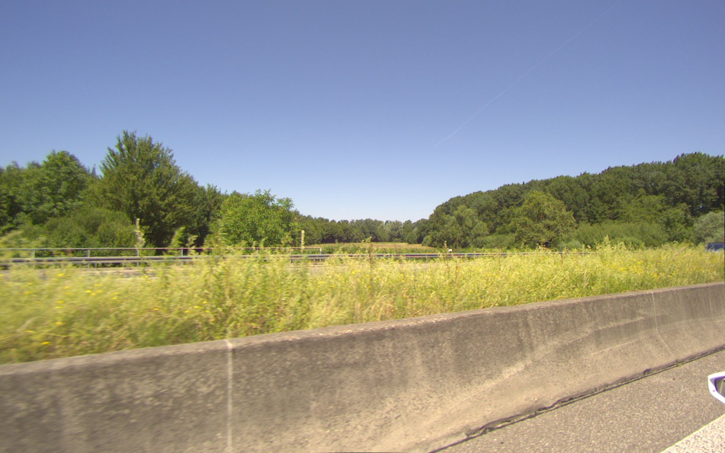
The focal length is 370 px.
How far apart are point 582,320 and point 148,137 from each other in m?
40.3

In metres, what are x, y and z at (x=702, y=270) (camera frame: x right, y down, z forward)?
(5.95, 0.70, 6.55)

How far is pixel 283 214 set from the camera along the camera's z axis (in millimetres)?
28546

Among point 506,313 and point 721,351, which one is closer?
point 506,313

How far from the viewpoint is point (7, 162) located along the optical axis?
128 ft

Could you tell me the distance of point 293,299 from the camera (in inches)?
121

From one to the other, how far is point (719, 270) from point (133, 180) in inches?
1513

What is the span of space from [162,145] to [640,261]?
133 ft

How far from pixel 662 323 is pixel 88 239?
25510 mm

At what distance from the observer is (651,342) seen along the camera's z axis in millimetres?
4496

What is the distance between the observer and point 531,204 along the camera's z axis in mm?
75871

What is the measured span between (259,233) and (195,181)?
46.7 ft

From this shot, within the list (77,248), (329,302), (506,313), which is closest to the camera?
(329,302)

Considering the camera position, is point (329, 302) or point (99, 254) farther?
point (99, 254)

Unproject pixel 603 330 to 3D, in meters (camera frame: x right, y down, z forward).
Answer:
(2.59, 1.06, 4.05)

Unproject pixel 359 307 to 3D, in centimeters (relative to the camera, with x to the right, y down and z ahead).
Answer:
(-5, 67, 329)

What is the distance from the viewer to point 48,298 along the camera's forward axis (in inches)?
109

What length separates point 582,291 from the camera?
4.51 metres

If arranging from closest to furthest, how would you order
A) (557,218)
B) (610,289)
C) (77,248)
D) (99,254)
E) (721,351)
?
(610,289) → (721,351) → (99,254) → (77,248) → (557,218)

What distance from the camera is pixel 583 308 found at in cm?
391

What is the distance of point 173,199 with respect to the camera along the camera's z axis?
1384 inches

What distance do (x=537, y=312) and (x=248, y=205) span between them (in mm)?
26233

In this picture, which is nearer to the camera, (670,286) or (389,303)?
(389,303)
